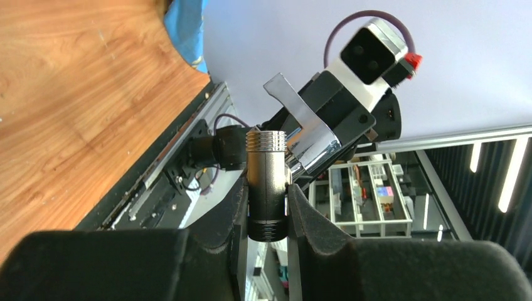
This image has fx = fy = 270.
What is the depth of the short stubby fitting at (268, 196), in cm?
12.5
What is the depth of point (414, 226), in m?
4.462
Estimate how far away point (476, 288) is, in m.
0.030
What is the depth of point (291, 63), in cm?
74.7
